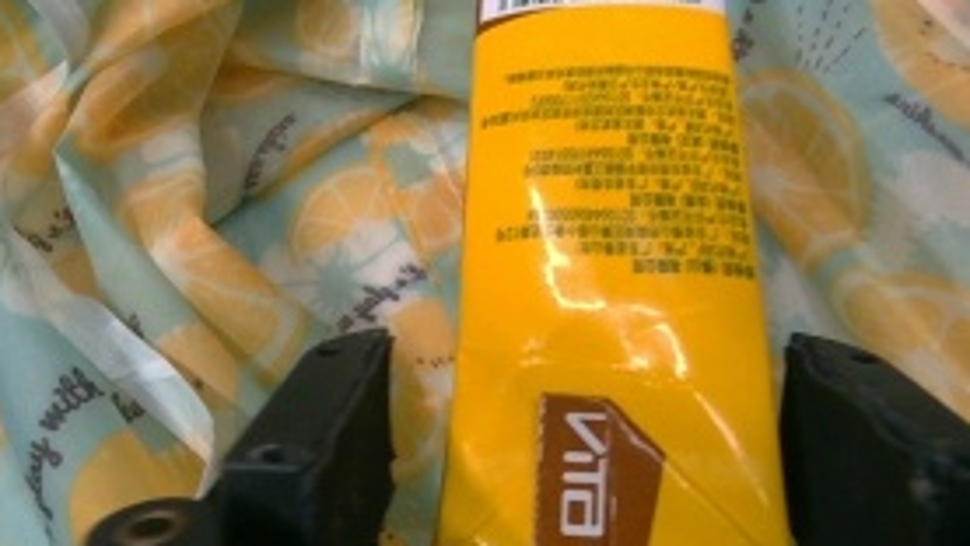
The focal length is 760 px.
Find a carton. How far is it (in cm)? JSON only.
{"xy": [611, 260], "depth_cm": 9.8}
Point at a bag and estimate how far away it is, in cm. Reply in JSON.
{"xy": [120, 208], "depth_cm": 13.7}
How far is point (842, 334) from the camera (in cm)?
15.3
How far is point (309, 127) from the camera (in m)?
0.181
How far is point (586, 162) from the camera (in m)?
0.104
